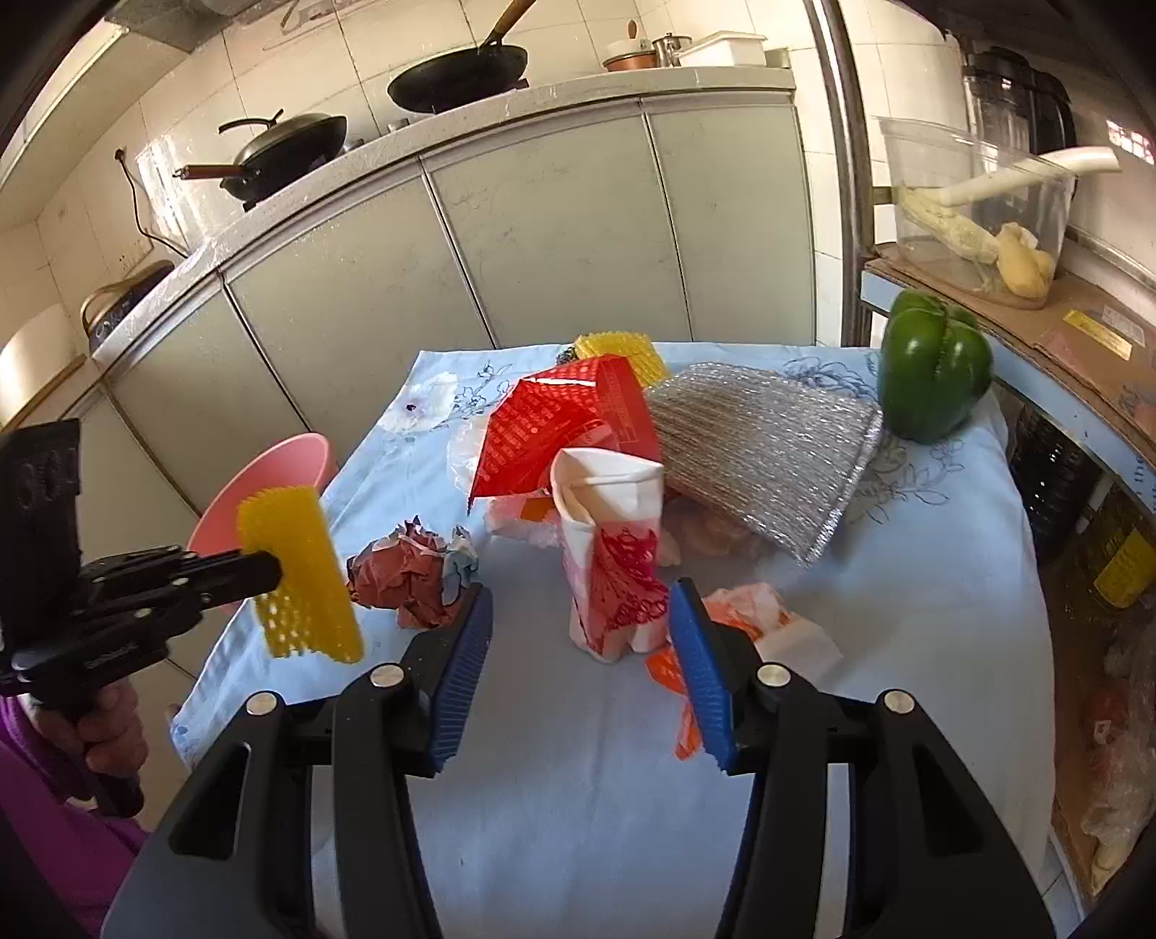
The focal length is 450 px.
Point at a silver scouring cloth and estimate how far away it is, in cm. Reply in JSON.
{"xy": [768, 451], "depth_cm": 19.4}
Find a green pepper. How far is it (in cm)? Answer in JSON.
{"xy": [937, 357], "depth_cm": 17.5}
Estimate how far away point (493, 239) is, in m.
0.659
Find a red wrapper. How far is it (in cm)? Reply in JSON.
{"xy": [587, 402], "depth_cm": 16.7}
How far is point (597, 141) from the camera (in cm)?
60.0
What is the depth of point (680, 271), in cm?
79.7
